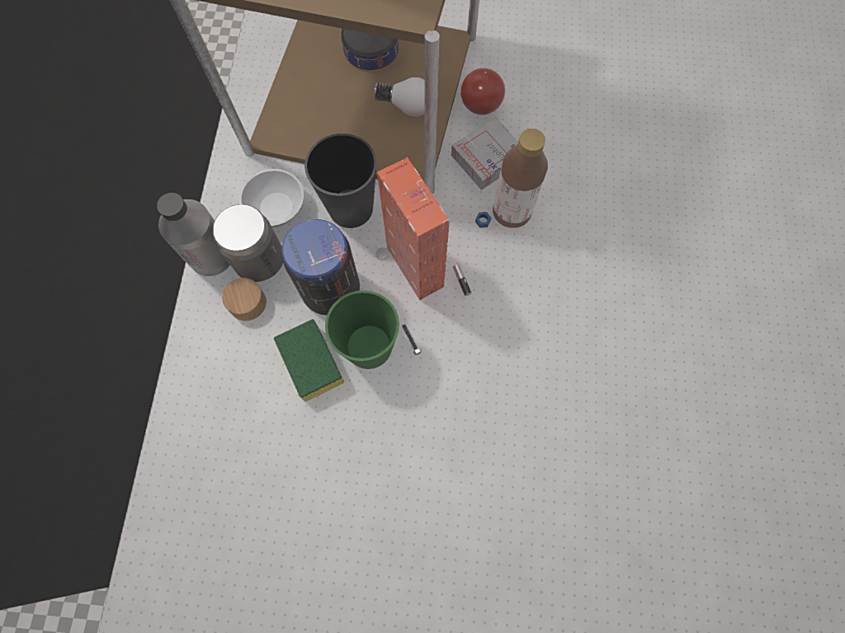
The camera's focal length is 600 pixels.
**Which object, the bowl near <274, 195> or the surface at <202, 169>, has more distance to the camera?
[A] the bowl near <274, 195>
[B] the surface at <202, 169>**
[B] the surface at <202, 169>

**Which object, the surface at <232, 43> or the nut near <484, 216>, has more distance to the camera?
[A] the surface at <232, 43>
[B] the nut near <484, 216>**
[A] the surface at <232, 43>

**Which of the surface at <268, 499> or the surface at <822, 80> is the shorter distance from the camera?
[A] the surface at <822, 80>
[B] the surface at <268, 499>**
[B] the surface at <268, 499>

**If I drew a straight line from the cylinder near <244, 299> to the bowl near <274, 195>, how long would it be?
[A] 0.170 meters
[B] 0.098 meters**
[A] 0.170 meters

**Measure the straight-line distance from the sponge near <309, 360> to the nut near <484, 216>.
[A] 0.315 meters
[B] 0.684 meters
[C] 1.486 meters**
[A] 0.315 meters

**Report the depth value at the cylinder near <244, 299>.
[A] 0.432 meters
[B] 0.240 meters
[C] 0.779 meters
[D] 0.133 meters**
[C] 0.779 meters

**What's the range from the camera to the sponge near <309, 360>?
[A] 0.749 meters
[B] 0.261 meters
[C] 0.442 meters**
[A] 0.749 meters

